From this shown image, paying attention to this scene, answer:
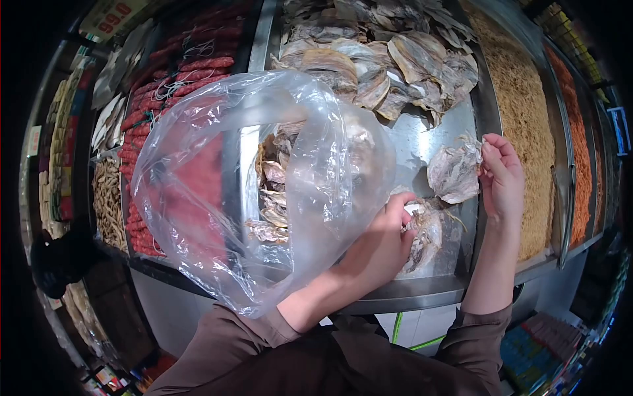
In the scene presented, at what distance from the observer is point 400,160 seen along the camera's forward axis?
0.321m

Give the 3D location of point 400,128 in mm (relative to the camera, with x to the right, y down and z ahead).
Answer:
(126, -124, 317)

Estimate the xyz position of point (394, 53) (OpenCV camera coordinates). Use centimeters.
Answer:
(10.3, -22.7, 23.7)

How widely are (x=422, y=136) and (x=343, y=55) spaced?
18.8cm

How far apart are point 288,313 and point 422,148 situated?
326 millimetres

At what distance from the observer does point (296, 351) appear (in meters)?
0.219

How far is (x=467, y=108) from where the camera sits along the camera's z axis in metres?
0.299

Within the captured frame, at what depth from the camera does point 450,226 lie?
32.6cm

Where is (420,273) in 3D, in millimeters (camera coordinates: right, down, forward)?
(175, 135, 333)

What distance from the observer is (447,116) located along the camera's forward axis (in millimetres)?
303

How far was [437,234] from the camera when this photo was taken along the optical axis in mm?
310

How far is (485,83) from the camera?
275mm

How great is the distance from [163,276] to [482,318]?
627 mm

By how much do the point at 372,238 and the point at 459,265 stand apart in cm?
24.9

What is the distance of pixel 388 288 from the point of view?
1.092 ft

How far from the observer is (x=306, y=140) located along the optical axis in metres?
0.146

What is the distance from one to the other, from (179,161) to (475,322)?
0.453m

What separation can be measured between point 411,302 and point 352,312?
0.321 feet
